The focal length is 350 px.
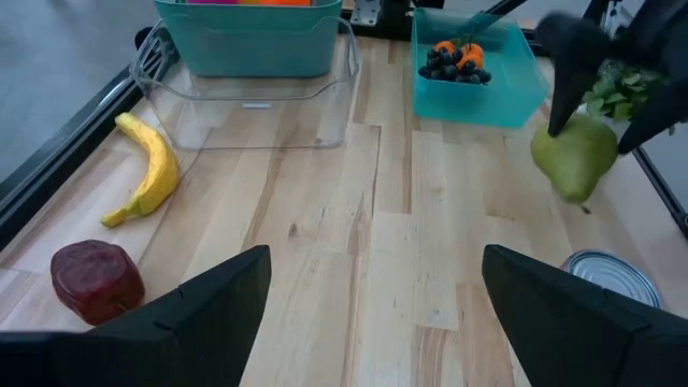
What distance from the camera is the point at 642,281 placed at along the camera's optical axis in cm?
32.1

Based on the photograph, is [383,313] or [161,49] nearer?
[383,313]

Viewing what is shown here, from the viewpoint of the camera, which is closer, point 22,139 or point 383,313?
point 383,313

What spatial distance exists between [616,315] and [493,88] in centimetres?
46.4

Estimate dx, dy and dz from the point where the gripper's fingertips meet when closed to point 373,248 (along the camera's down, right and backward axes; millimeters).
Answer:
(36, 18, -258)

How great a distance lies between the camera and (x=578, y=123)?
1.113 ft

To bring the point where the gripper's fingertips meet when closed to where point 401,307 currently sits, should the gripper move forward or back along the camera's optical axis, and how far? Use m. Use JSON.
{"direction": "forward", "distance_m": 0.217}

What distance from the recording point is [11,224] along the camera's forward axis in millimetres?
349

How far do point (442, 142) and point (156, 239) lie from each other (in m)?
0.376

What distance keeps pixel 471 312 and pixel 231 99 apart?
42.9 centimetres

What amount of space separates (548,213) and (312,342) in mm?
311

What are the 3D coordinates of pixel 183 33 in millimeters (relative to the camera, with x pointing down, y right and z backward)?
(-235, -237, -499)

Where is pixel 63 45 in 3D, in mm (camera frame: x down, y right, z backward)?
(-1001, -1877, -2284)

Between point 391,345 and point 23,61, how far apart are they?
2897 mm

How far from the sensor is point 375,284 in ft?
1.118

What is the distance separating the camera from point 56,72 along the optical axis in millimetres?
2073

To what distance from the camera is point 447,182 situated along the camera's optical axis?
437 millimetres

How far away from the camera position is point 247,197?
405 mm

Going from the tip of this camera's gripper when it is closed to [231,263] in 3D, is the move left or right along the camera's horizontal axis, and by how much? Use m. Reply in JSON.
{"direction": "left", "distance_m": 0.039}

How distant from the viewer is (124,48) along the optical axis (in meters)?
2.302

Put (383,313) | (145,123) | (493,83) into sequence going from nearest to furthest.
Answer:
1. (383,313)
2. (145,123)
3. (493,83)

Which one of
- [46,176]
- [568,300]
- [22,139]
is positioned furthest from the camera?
[22,139]

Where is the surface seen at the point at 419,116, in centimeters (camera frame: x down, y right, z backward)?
(-12.0, 11.0, -52.4)

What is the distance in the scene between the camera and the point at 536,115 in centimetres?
54.3

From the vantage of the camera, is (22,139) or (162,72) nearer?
(162,72)

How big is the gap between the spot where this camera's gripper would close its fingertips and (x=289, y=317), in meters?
0.233

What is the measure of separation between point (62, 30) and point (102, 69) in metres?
0.666
